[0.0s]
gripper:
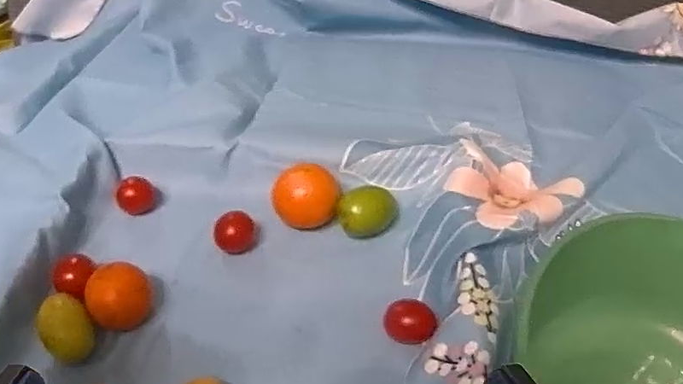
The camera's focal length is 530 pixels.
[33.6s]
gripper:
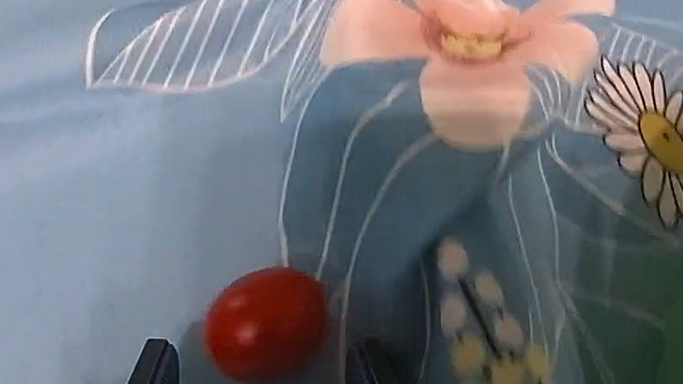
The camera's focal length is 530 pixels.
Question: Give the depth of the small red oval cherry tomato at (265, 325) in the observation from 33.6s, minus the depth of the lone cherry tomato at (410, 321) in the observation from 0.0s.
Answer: -0.167 metres

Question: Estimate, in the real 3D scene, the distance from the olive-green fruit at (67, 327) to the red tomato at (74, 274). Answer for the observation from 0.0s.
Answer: 0.048 metres

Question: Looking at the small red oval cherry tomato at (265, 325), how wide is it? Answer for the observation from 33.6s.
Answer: 0.029 metres

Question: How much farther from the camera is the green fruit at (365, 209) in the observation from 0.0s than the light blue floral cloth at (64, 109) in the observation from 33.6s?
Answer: 0.176 metres

